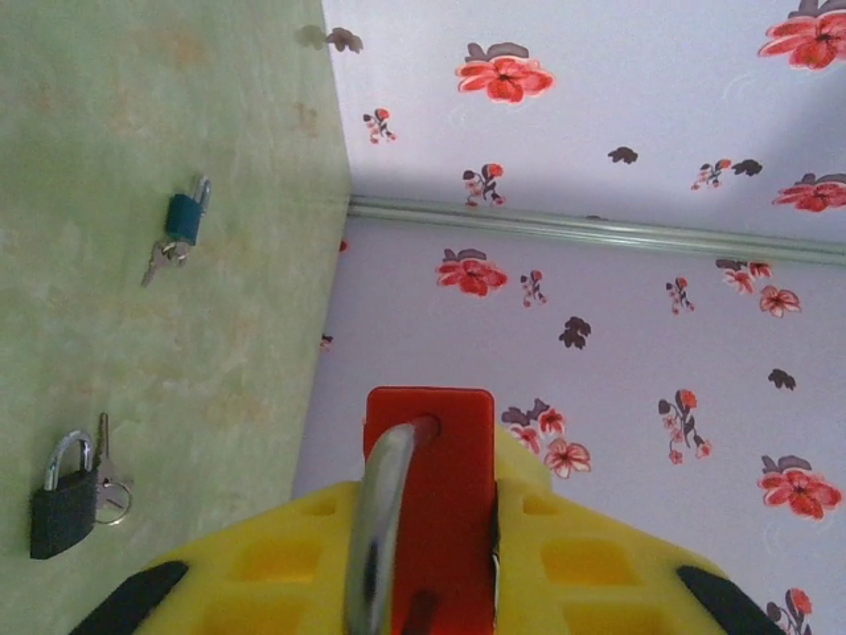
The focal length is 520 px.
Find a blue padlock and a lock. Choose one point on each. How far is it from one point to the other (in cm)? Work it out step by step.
Blue padlock: pixel (187, 211), depth ≈ 30.7 cm
Lock: pixel (66, 503), depth ≈ 22.5 cm
Gap across the image ≈ 14.5 cm
Depth gap = 30.7 - 22.5 = 8.2 cm
Straight-line distance = sqrt(gap across the image^2 + depth gap^2) = sqrt(14.5^2 + 8.2^2) = 16.7 cm
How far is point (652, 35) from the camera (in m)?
0.57
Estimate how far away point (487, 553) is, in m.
0.08
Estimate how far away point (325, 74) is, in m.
0.62
